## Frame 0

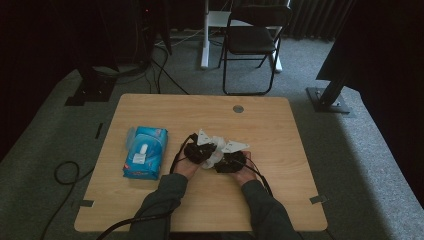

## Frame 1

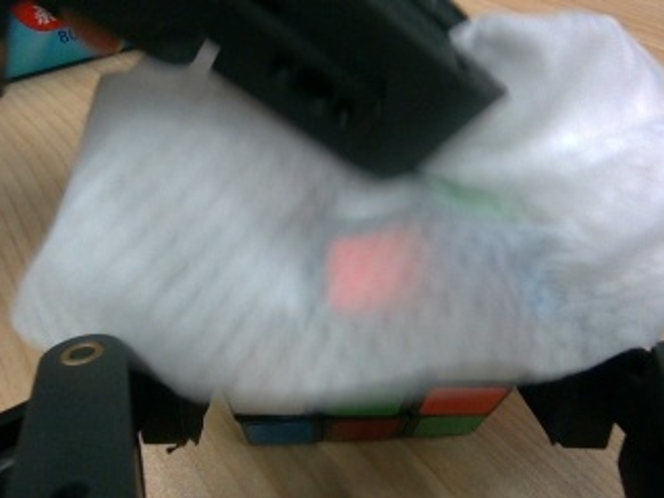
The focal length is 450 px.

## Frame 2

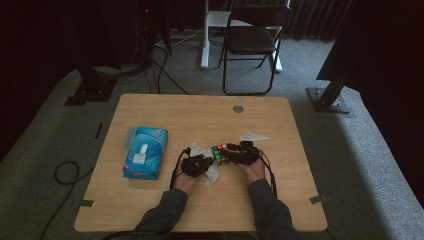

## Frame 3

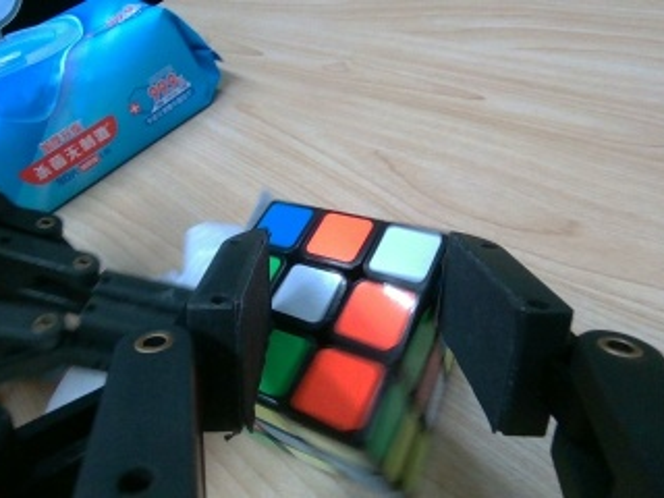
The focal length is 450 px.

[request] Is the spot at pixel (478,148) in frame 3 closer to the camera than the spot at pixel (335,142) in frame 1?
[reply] Nope
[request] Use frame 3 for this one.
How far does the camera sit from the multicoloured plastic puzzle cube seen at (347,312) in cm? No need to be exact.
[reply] 9
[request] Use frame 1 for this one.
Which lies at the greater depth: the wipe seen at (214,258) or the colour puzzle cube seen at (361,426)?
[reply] colour puzzle cube
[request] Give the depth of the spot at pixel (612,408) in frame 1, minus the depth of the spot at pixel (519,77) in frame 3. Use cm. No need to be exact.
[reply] -16
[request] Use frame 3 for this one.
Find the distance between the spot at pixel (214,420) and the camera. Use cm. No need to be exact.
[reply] 7
